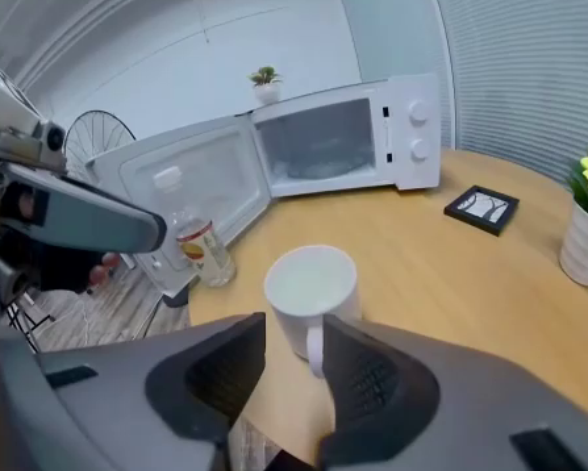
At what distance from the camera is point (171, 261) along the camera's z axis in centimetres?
30.2

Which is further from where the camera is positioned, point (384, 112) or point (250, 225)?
point (250, 225)

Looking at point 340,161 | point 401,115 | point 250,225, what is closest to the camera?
point 401,115

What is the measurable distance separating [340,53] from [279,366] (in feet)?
7.735

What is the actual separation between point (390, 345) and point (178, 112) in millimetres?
2398

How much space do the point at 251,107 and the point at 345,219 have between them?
6.197ft

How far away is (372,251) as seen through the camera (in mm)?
310

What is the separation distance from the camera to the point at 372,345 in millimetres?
71

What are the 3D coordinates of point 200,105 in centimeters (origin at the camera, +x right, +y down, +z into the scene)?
(-95.8, -129.7, 166.0)

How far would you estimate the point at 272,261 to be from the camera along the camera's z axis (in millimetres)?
355

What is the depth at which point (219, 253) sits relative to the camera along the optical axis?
1.021 feet

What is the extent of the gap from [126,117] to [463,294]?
2.819 meters

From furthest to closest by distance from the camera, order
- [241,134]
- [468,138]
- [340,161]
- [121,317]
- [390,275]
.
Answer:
[121,317] > [468,138] > [340,161] > [241,134] > [390,275]

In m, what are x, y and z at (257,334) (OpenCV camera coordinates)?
(-0.020, 0.054, 0.103)

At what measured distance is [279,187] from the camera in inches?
21.12

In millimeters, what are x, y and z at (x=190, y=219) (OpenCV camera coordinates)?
(-155, -23, 276)

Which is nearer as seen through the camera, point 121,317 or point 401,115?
point 401,115

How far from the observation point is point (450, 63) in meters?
0.618

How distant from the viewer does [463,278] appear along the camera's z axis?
217 millimetres

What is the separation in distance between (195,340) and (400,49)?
1.656 metres

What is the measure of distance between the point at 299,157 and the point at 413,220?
1.512 ft

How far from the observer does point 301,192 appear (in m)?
0.526

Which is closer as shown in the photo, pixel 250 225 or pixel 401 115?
pixel 401 115
